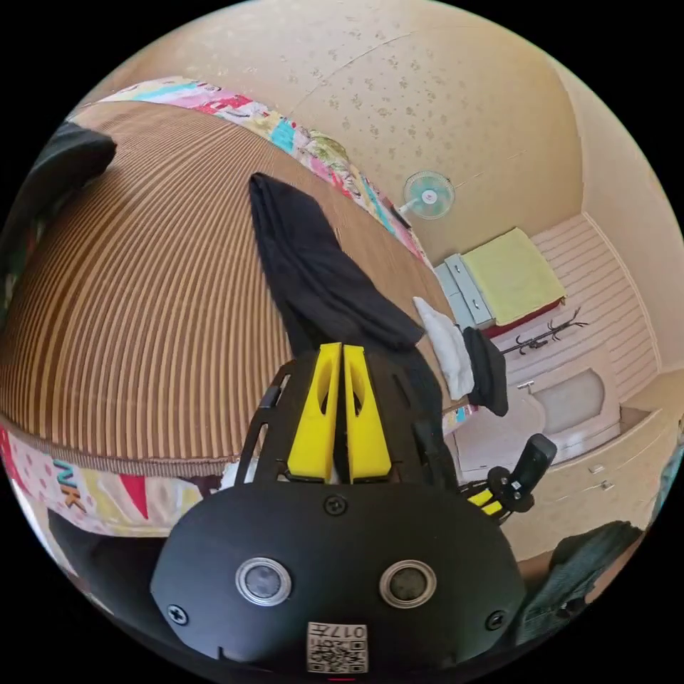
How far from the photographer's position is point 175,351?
0.451ft

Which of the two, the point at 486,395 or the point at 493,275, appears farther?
the point at 493,275

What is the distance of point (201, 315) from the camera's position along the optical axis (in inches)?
6.55

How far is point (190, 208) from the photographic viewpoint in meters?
0.18

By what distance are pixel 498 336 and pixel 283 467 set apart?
2.55m

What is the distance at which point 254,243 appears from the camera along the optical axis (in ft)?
0.82

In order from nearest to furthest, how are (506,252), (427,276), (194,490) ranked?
(194,490), (427,276), (506,252)

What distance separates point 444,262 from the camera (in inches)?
79.15

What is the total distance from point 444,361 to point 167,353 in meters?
0.68

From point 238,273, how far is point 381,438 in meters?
0.24

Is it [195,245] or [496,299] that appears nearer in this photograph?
[195,245]

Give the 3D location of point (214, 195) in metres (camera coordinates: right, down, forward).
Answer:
(-0.209, -0.244, 0.221)

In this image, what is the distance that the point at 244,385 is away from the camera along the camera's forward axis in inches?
6.93

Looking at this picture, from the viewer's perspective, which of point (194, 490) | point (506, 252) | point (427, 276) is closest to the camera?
point (194, 490)

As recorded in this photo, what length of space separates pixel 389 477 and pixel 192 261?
26.1 centimetres

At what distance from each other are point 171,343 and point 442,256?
249.3 cm

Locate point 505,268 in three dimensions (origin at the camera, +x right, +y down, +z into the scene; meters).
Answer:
(1.692, -0.865, 1.635)

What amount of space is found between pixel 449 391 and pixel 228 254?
2.226ft

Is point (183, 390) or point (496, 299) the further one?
point (496, 299)

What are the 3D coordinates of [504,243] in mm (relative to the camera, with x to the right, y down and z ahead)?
(1759, -1185, 1640)

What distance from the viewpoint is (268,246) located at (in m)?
0.26

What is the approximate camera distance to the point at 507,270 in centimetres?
162.0

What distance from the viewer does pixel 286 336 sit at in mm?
236
